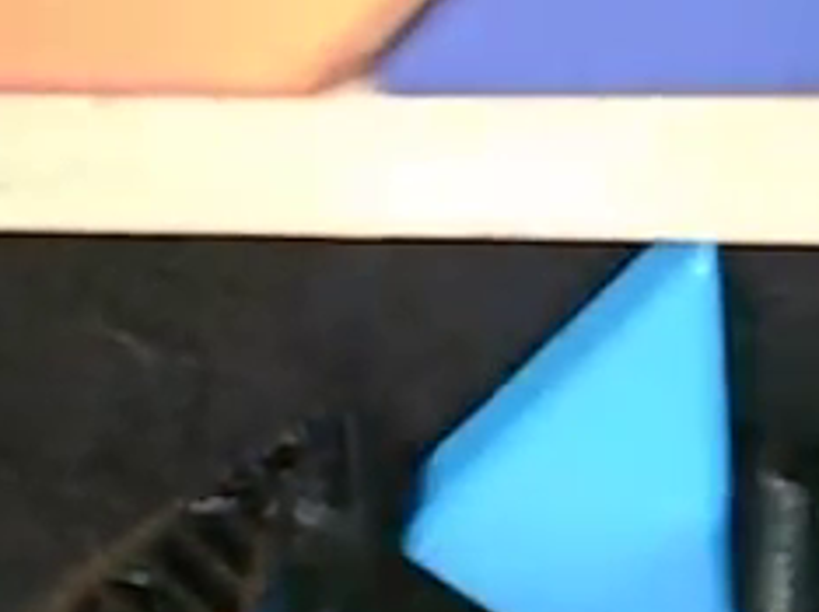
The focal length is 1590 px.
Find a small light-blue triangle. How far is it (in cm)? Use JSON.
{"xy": [607, 505], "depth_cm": 12.8}
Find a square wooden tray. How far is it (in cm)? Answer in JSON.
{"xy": [421, 166], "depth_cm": 11.7}
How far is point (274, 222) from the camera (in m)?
0.121
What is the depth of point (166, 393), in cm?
13.1
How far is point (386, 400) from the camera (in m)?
0.130
